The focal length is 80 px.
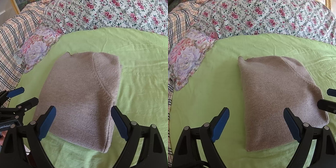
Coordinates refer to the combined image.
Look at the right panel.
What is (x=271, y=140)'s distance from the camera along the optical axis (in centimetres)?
13.3

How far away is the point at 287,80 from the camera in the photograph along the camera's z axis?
0.678ft

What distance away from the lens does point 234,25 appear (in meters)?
0.414

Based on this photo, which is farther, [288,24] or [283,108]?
[288,24]

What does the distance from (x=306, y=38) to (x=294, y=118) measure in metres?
0.594

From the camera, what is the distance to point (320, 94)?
0.163 m

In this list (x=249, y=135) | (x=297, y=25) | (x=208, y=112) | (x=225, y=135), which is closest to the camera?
(x=249, y=135)

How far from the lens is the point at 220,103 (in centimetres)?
23.5

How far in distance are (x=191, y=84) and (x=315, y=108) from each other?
0.495m

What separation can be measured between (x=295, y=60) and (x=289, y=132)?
0.262 metres

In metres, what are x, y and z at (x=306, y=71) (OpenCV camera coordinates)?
(0.193, -0.047, 0.233)

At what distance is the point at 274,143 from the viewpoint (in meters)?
0.129

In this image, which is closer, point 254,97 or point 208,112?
point 254,97

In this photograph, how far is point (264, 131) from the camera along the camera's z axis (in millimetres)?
141

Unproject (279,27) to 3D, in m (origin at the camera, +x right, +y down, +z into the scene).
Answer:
(0.175, -0.376, 0.404)

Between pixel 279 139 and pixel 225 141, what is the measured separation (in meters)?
0.138

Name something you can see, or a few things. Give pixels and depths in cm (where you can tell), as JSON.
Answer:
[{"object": "floral pillow", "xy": [187, 56]}, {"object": "light green sheet", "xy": [206, 90], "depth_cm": 27.3}, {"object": "beige knitted garment", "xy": [277, 98], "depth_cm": 17.1}, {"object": "rose-patterned quilt", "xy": [271, 17]}]

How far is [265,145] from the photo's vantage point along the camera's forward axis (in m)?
0.130
